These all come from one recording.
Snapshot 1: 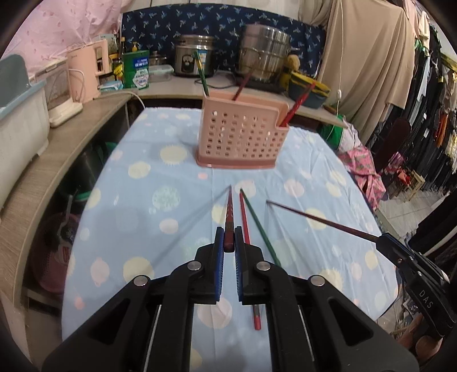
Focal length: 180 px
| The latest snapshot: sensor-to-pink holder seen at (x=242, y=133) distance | 322 mm |
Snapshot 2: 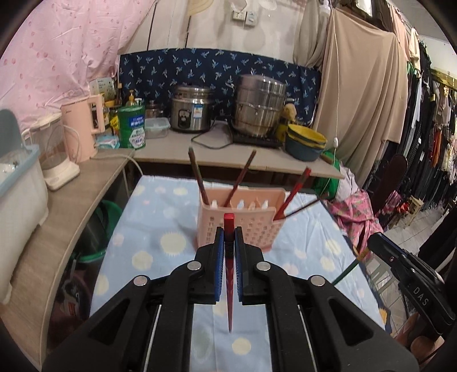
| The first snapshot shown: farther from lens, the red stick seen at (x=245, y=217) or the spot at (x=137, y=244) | the red stick seen at (x=245, y=217) |
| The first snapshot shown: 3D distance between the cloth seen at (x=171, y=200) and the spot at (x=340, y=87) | 1385 mm |
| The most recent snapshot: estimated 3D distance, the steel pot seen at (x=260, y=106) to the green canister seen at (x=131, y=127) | 601 mm |
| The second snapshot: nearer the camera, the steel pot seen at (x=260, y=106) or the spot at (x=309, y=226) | the spot at (x=309, y=226) |
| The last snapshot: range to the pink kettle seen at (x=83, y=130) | 461 mm |
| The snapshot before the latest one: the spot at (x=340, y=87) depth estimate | 972 mm |
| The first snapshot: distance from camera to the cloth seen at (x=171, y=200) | 293 mm |
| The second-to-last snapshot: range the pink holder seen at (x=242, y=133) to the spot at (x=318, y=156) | 311 mm |
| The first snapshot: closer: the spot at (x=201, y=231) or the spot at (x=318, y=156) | the spot at (x=201, y=231) |
